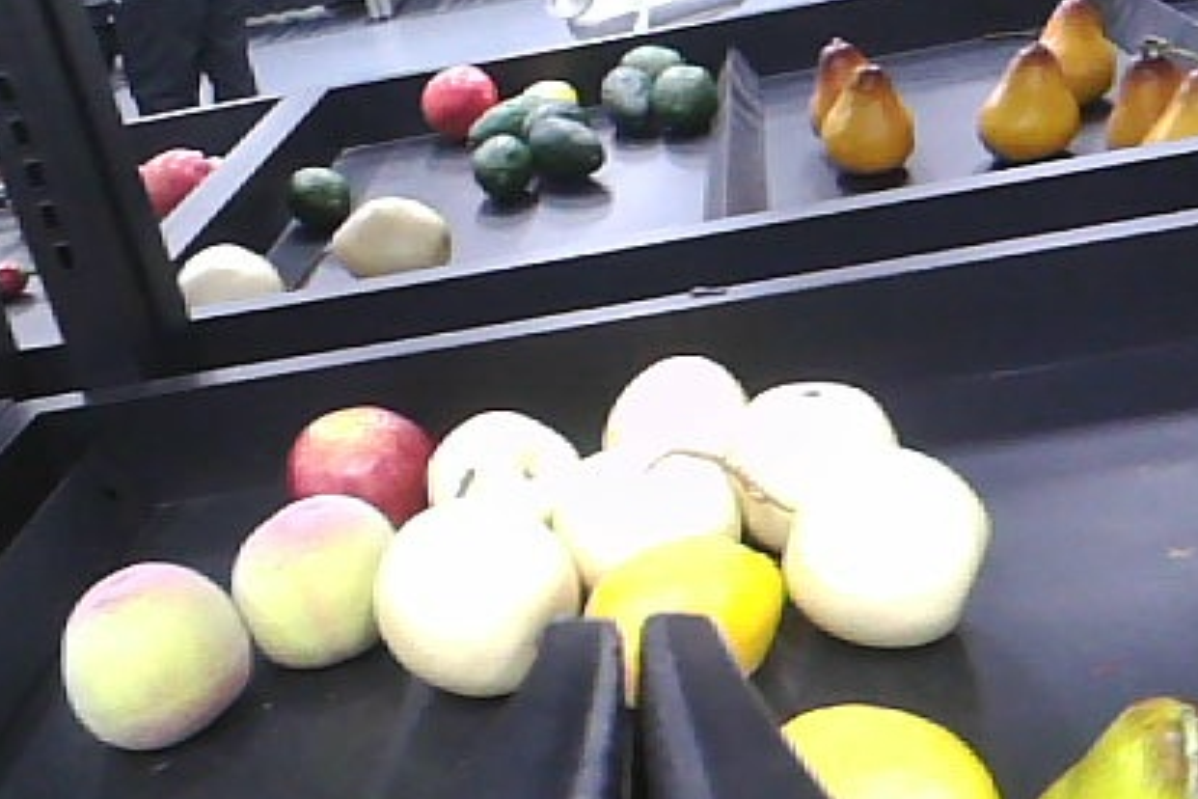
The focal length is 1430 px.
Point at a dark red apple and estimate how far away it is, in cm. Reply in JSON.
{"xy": [461, 91], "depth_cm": 150.2}
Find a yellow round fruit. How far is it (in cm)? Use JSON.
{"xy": [910, 785], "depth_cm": 43.9}
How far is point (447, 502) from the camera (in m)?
0.67
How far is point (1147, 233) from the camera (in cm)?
77.9
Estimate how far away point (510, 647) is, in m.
0.59
